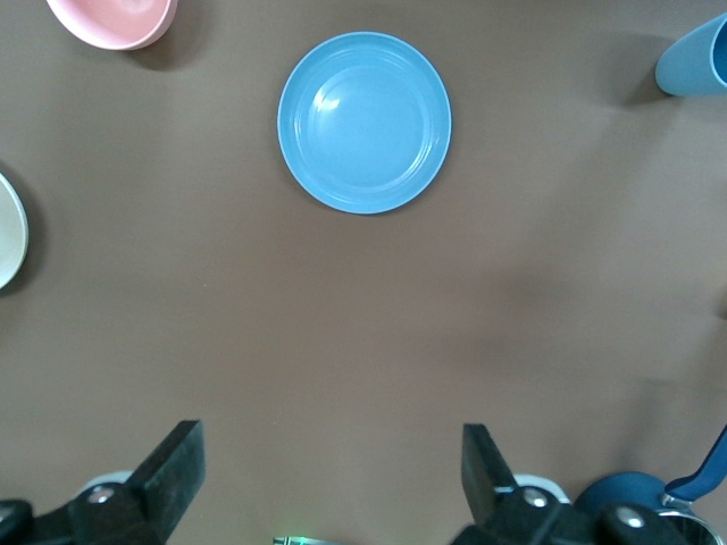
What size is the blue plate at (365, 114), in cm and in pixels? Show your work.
Real size ≈ 20.2 cm
Opposite edges: (364, 32), (364, 212)
Size in the image = 212 − 32 = 180 px
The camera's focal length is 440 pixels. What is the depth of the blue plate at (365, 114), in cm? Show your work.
Depth = focal length × real size ÷ size in the image = 440 × 20.2 ÷ 180 = 49.4 cm
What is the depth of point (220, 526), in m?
0.67
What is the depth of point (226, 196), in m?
0.55
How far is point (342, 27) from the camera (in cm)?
50.0
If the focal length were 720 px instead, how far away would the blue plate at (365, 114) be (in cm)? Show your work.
Depth = focal length × real size ÷ size in the image = 720 × 20.2 ÷ 180 = 80.8 cm
